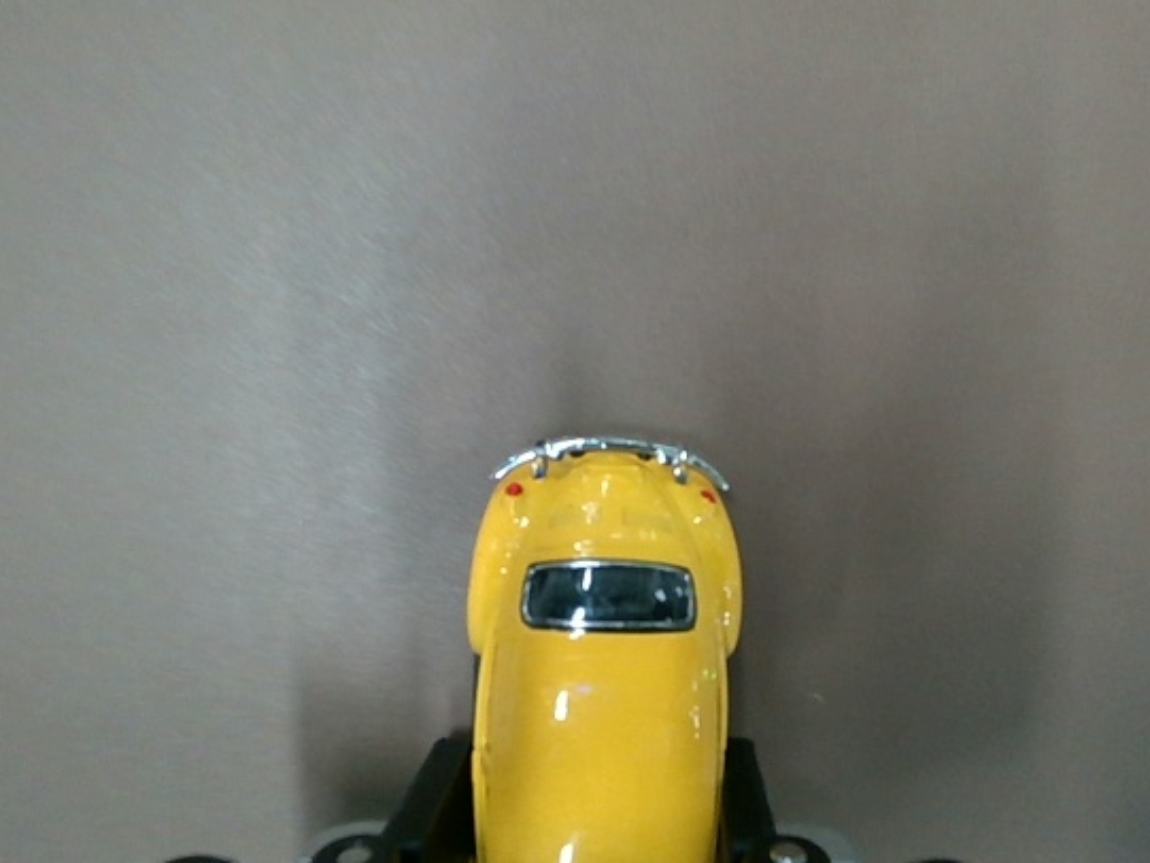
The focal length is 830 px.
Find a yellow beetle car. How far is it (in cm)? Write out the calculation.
Position in the image: (606, 568)
Edge pixels: (477, 703), (726, 712)
Apparent size = sqrt((726 - 477)^2 + (712 - 703)^2) = 249 px
Actual size ≈ 3.9 cm
Depth = focal length * actual size / apparent size = 830 * 3.9 / 249 = 13.0 cm
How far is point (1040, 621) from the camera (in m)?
0.164
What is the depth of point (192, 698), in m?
0.150
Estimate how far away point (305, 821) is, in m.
0.153
